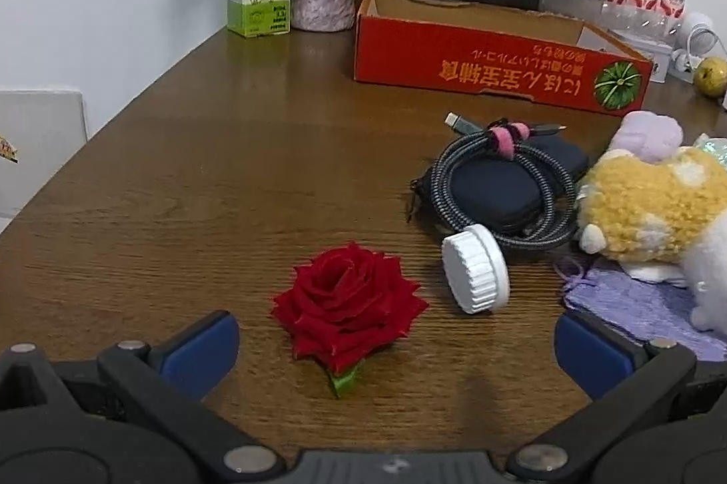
- If I put my fingers on the left side of the red fabric rose at (x=348, y=308), from the camera's view, are they between the red fabric rose at (x=348, y=308) and the white cap at (x=477, y=259)?
A. no
B. yes
- A
- If the arm must grab whichever item is horizontally nearer the right edge of the image, which does it take, the white cap at (x=477, y=259) or the red fabric rose at (x=348, y=308)?
A. the red fabric rose
B. the white cap
- B
- In a per-half count of items, which half's total, left or right, does the dark case at (x=504, y=178) not add to?
A. right
B. left
- B
